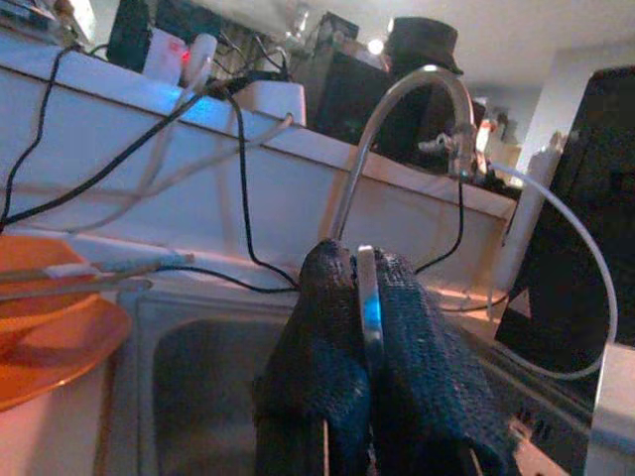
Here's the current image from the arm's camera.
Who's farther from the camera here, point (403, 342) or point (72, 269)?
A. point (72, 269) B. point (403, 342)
A

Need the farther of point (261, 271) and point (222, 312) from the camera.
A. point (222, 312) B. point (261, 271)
B

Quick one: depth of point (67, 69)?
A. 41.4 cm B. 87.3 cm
A

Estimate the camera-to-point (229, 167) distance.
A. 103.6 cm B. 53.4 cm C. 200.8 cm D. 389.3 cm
B

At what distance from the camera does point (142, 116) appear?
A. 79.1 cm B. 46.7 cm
B

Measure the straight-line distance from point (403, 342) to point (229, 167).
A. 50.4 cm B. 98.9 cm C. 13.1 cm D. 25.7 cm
A

